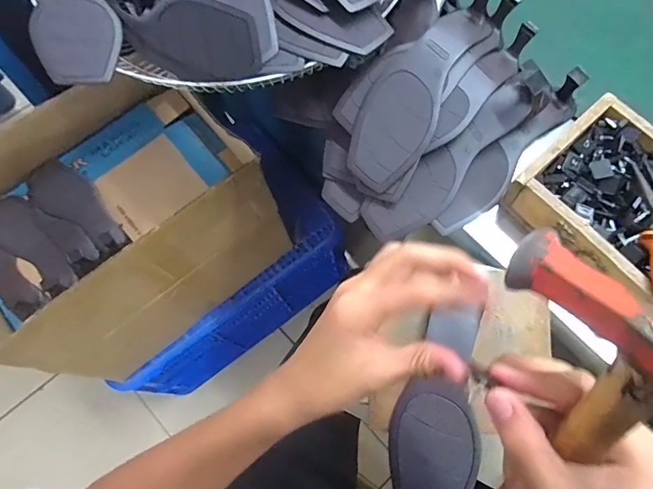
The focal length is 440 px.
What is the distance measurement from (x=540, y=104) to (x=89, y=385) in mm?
1332

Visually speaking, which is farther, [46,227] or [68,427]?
[68,427]

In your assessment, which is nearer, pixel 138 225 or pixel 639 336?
pixel 639 336

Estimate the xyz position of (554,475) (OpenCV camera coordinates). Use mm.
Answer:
(114, 115, 199)

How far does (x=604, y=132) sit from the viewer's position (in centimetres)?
43.6

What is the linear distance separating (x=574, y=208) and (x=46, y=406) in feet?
4.58

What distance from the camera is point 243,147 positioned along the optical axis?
0.73m

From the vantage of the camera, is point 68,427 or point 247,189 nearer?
point 247,189

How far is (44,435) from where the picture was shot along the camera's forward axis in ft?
4.18

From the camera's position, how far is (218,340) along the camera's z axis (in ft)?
3.36

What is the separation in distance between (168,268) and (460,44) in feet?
1.81

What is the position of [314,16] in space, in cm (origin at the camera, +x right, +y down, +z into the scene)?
(-0.7, -22.9, 46.5)

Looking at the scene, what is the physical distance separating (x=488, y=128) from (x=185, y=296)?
61.3 centimetres

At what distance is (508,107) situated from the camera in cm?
46.3

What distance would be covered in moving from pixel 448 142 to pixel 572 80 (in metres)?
0.16

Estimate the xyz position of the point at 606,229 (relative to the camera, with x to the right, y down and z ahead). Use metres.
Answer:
(0.284, -0.016, 0.411)

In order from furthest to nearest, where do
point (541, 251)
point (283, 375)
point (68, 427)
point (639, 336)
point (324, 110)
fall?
point (68, 427) > point (324, 110) > point (283, 375) > point (541, 251) > point (639, 336)

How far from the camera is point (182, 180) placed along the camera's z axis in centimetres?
79.3

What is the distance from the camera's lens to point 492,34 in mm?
486

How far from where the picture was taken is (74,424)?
1.29 meters

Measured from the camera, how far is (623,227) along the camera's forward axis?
398mm

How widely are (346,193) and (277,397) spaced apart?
267 millimetres

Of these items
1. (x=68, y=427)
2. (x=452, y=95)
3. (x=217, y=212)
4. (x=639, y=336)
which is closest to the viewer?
(x=639, y=336)
